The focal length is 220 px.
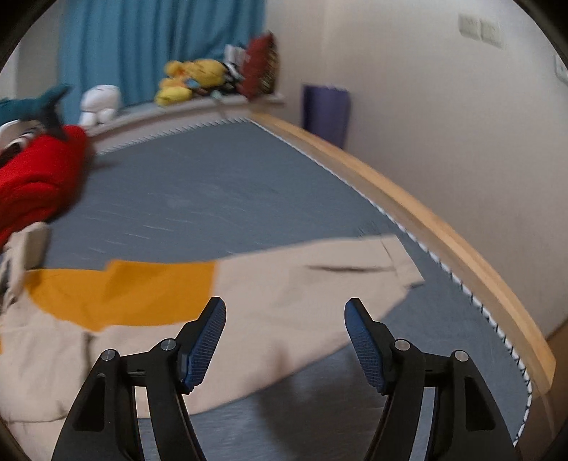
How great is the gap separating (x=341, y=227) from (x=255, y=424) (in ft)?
1.14

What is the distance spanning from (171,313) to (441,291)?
1.380 feet

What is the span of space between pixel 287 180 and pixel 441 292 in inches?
16.43

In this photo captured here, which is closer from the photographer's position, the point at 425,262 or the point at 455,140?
the point at 425,262

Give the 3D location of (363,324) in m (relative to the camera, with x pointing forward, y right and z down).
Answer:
(0.088, 0.036, 0.042)

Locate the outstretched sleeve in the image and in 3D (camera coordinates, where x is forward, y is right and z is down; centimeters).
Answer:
[301,285], at (29.4, 2.4, 7.5)

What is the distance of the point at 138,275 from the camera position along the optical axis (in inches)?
10.90

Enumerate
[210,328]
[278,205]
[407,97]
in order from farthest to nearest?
[407,97] > [278,205] > [210,328]

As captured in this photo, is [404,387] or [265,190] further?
[265,190]

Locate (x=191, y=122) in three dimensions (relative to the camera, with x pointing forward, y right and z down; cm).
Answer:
(88.9, -43.4, -51.4)

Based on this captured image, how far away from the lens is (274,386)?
7.78 inches

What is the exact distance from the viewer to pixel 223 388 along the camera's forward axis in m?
0.19

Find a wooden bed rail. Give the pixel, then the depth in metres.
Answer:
(445, 228), 0.361 metres

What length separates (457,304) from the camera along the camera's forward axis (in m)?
0.28

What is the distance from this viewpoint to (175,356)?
67 millimetres

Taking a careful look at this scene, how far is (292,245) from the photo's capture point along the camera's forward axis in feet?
1.20

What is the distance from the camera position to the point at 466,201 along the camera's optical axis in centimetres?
56.4

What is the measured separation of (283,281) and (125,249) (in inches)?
11.93

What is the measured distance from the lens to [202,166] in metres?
0.58
